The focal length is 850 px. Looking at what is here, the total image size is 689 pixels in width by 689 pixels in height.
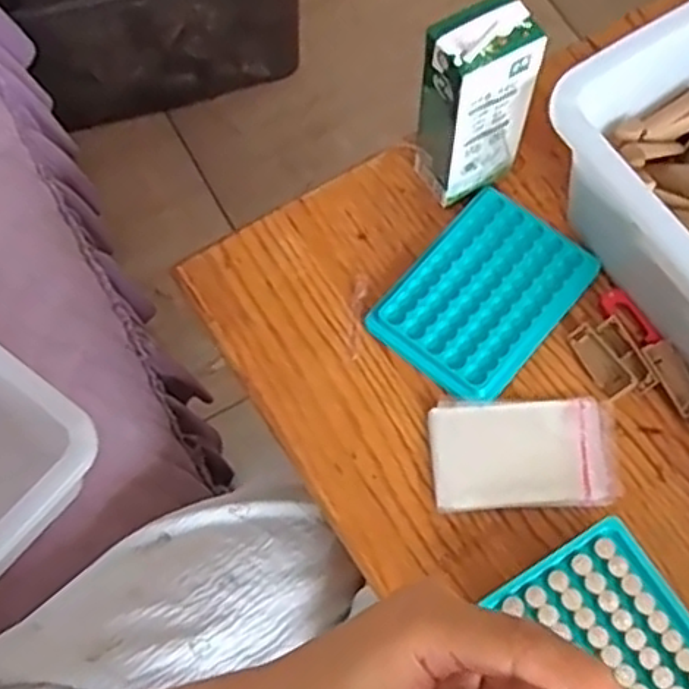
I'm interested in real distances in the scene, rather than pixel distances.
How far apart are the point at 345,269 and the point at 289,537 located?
0.183 m

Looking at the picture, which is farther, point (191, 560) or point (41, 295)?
point (41, 295)

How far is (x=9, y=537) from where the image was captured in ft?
1.599

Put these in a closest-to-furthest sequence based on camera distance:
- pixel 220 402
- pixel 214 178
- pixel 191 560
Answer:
pixel 191 560 < pixel 220 402 < pixel 214 178

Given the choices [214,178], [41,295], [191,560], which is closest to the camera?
[191,560]

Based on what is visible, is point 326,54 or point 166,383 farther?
point 326,54

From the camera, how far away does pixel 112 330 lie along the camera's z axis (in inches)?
27.35

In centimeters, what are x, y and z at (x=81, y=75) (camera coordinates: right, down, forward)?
(-35.2, -35.9, 118.9)

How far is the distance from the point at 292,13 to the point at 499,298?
82.4 centimetres

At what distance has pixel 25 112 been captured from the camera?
0.807 m

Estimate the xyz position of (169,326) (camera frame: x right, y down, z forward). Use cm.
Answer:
(-23.4, -2.3, 115.7)

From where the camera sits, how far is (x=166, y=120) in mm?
1251

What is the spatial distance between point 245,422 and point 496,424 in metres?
0.620

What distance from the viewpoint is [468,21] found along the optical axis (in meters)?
0.466

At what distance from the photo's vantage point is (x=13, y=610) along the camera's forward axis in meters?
0.560

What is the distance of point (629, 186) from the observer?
0.467 m

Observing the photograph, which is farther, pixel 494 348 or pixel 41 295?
pixel 41 295

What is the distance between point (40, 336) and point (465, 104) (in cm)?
37.0

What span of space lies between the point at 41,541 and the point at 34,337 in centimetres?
15.9

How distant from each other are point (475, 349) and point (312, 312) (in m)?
0.108

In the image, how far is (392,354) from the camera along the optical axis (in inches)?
21.11

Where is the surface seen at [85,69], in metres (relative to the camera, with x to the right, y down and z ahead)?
(-0.346, -0.367, 1.190)

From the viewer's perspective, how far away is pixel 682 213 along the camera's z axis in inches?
19.25
